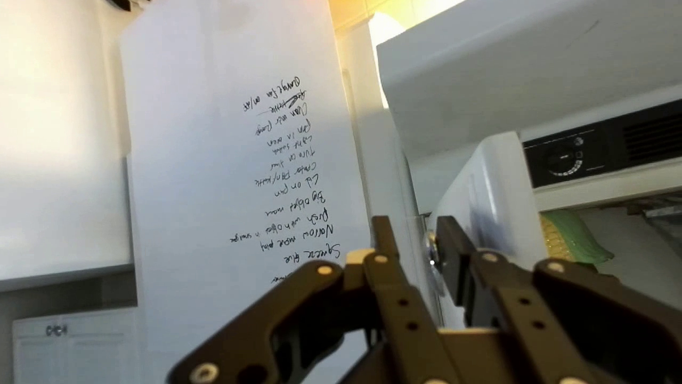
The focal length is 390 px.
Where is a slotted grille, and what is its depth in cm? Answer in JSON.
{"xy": [653, 131], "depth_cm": 36.2}
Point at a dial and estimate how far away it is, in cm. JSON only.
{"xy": [565, 158], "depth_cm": 39.7}
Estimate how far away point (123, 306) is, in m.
1.00
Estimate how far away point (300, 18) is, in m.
0.62
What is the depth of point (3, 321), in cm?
129.1
